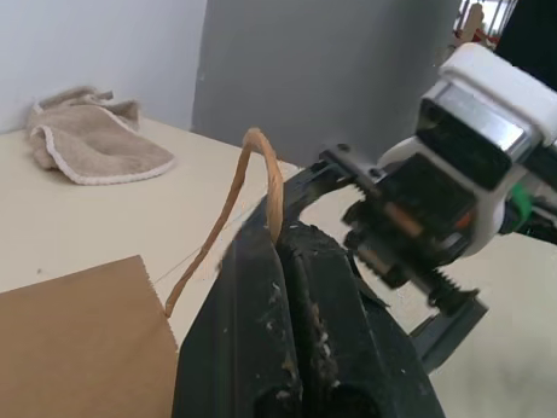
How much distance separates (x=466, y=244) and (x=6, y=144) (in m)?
0.61

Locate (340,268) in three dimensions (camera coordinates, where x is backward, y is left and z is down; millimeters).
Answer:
(-72, -9, 9)

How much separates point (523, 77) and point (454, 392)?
11.60 inches

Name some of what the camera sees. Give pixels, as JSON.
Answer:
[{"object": "cord handle", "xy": [235, 191]}]

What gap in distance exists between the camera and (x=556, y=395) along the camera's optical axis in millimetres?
399

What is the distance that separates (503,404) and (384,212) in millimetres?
262

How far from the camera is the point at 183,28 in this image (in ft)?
3.00

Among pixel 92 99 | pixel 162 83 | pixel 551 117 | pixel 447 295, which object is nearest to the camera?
pixel 551 117

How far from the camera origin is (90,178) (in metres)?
0.56

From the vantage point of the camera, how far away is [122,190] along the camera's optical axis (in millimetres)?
565

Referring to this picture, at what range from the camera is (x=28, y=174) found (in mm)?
550

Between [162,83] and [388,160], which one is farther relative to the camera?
[162,83]

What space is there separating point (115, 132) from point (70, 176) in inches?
5.20

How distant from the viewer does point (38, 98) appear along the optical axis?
2.196 feet

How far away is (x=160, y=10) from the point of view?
0.84 m

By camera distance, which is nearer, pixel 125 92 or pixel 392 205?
pixel 392 205

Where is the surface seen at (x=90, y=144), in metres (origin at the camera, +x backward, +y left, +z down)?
(-0.614, 0.251, -0.086)

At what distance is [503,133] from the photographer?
0.513ft
